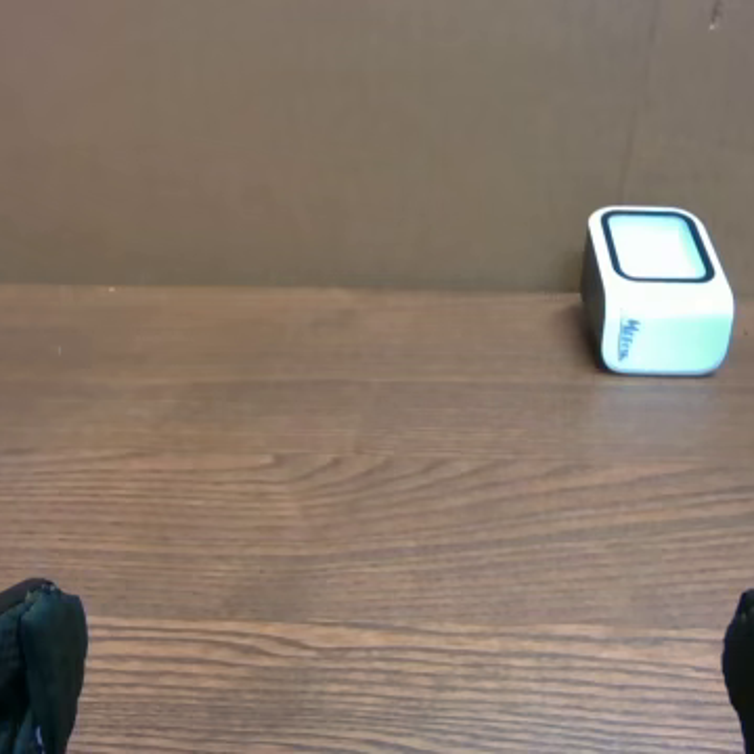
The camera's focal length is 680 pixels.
**how far forward must the claw go to be level with the white barcode scanner
[inches] Roughly is fine.**
15

**Left or right of the gripper: the white barcode scanner?**
right

